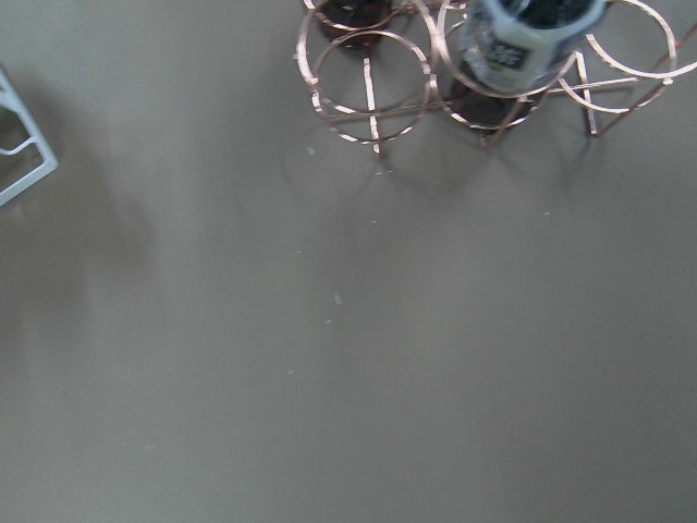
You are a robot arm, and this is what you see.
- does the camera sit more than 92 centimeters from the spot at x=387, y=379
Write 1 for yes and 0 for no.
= 0
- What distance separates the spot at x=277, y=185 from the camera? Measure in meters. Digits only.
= 0.430
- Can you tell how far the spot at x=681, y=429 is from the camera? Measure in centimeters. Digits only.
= 39.5
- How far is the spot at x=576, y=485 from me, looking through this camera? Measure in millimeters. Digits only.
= 398
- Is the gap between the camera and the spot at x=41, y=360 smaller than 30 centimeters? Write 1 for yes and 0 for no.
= 0
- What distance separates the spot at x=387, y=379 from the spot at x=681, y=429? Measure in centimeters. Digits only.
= 23.3
